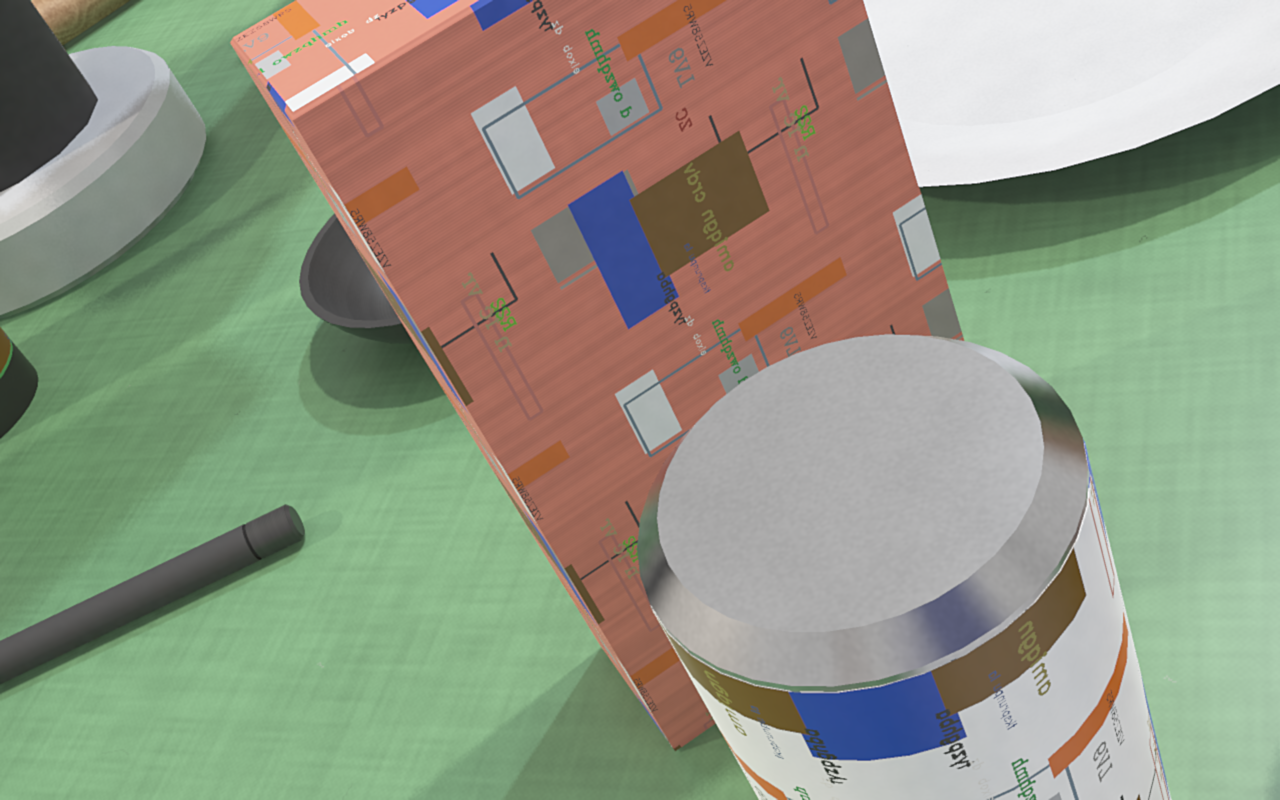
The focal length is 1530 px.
closest to lens, the box near (608, 234) or the point at (891, 328):
box near (608, 234)
how much farther the point at (355, 698) is than the point at (643, 53) (millimetres):
129
measured depth of the point at (293, 128) (millimetres):
228
distance between the point at (891, 328) and the box near (608, 234) (millimetres):
67
measured depth of the point at (18, 354) (millimetres):
525
the point at (206, 33) to the point at (355, 698) straight line (millimetres):
435
